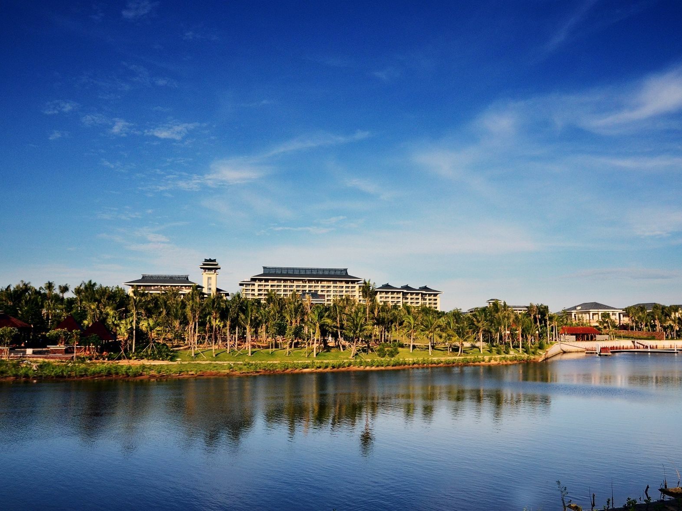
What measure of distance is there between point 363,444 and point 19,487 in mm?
26028

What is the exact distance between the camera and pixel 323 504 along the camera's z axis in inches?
1292

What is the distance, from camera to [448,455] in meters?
43.6

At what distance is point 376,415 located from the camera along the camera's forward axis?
198 ft

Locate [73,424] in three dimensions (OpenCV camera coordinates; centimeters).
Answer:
(-2674, 1703, 5458)

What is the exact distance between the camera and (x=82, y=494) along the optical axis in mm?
35105

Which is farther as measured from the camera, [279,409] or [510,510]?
[279,409]

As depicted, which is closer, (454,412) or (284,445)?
(284,445)

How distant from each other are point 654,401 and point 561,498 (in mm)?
46168

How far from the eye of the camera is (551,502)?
3209cm

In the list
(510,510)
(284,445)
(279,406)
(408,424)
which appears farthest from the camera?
(279,406)

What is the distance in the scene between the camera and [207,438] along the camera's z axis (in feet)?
161

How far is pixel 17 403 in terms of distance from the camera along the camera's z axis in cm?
6558

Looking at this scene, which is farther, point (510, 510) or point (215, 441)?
point (215, 441)

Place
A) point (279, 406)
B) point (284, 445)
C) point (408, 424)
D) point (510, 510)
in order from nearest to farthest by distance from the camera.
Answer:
point (510, 510)
point (284, 445)
point (408, 424)
point (279, 406)

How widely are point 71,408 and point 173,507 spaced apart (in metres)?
37.4

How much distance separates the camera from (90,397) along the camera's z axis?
70902 millimetres

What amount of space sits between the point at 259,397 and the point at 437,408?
2388 centimetres

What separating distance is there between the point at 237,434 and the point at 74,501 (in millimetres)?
18231

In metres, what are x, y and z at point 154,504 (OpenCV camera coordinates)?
(-11.40, 15.27, 33.26)

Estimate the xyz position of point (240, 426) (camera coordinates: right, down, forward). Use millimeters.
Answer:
(-9966, 17121, 54014)

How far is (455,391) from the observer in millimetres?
79172

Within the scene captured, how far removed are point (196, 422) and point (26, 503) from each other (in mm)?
22556
